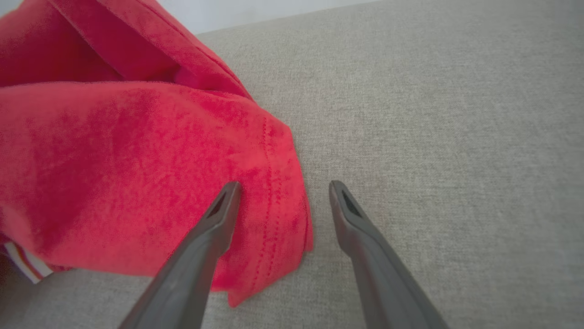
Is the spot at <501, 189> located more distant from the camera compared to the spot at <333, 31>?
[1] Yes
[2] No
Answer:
2
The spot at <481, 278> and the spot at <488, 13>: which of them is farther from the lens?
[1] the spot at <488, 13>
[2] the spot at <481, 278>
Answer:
1
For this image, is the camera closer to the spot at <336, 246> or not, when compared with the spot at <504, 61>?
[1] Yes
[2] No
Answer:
1
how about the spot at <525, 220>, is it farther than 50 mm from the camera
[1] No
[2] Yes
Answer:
2
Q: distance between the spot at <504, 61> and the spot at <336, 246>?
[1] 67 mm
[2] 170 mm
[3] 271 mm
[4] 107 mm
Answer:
2
